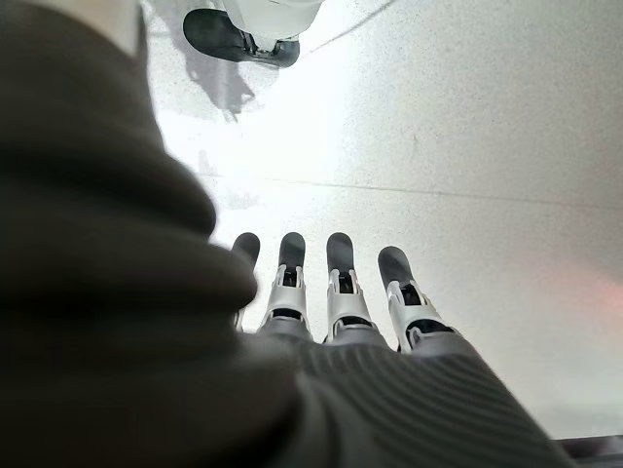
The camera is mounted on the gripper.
Kindly provide the distance between the pale floor at x=487, y=118 and pixel x=441, y=43. (Unit: mm)

166 millimeters

Pixel x=453, y=266 vs pixel x=441, y=43: how much deeper into the scene is the first? (Unit: mm)

162 millimeters

Estimate depth: the pale floor at x=487, y=118. (Unit: mm)

552 millimeters

How much distance lies between pixel x=453, y=266 and pixel x=569, y=116, point to point? (Unit: mm)

367 millimeters

How far apart are pixel x=597, y=261 and pixel x=358, y=175 in real space, point to point? (Unit: mm)

641 millimeters

distance camera pixel x=358, y=175
(Unit: mm)

581 millimeters

camera to pixel x=597, y=261 distance pls
(Unit: mm)

686 millimeters

Give me the depth of pixel x=423, y=19. (Unit: mm)

491 millimeters

